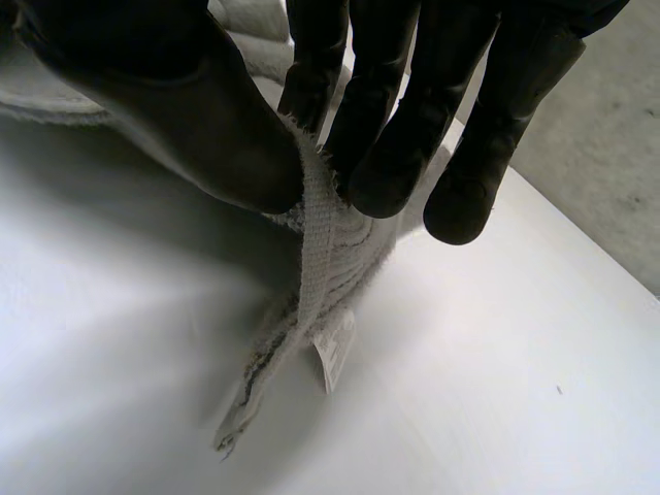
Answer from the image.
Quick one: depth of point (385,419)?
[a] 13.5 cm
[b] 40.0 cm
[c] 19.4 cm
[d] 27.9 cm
c
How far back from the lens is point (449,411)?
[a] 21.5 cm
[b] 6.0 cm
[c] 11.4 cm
a
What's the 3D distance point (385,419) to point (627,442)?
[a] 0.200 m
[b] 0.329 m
a
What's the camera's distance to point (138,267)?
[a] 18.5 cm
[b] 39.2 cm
a
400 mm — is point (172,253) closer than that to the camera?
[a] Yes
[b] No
a
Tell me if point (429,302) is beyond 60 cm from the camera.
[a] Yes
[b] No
b
